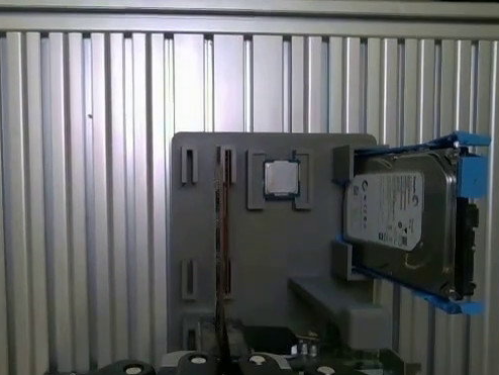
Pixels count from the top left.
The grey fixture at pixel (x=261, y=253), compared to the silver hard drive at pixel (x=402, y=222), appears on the left side in the image.
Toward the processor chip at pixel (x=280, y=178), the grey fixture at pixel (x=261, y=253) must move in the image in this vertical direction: up.
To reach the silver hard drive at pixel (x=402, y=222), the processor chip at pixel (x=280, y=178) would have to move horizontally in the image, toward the right.
